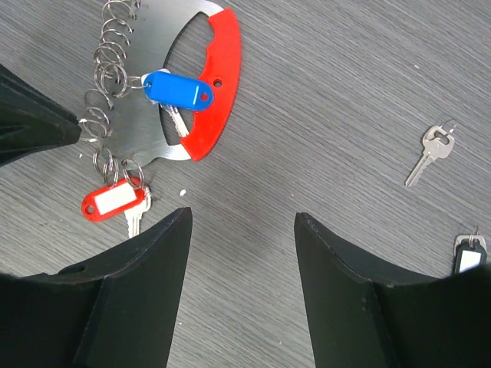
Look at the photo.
If an object at the centre and the plain silver key @ <430, 149> were listed from right to left, would the plain silver key @ <430, 149> be listed before or after the centre object?
=> Before.
In an image editor, if I drag the plain silver key @ <430, 149> horizontally until it overlaps the gripper, which direction, right or left, do I drag?
=> Left.
Scrolling through this picture from its lower end, which of the plain silver key @ <430, 149> or the black-and-white fob @ <469, 257> do you come across first?
=> The black-and-white fob.
Would it be wrong to say the gripper is to the right of the black-and-white fob @ <469, 257> in the wrist camera image?
=> Yes.
